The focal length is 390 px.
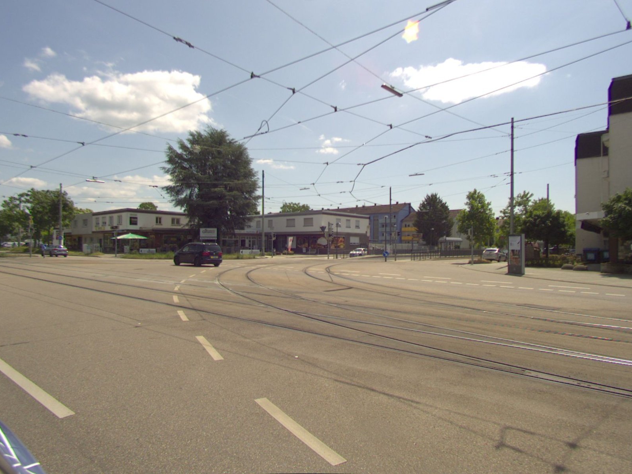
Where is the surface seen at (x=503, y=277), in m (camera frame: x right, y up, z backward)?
(9.83, -2.08, -20.79)

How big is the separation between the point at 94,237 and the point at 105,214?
409 inches

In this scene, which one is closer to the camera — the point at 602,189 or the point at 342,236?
the point at 602,189

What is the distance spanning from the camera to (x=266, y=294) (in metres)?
12.0

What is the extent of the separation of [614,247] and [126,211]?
203ft

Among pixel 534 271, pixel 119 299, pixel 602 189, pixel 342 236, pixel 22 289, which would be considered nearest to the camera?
pixel 119 299

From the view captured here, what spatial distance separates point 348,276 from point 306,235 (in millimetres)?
48893

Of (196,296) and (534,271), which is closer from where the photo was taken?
(196,296)

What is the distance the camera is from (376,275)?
21505mm

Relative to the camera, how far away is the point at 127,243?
68750mm

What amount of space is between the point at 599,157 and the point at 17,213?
83.6 metres

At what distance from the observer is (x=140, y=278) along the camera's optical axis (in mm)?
17766

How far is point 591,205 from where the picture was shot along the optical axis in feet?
126

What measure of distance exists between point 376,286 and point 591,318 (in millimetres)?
7747

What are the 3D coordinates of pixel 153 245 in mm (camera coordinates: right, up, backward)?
(-25867, -1255, -62347)

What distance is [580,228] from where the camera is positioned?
39011 mm

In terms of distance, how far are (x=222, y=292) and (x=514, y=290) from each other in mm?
10165

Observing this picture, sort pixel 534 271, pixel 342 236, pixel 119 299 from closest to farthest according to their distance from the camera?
pixel 119 299
pixel 534 271
pixel 342 236

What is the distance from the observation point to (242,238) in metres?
71.9

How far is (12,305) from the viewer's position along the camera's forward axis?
9259 mm

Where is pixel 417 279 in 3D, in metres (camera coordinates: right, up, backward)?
(4.84, -1.97, -18.89)

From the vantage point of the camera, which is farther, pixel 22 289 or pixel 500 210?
pixel 500 210

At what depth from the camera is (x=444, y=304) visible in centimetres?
1037
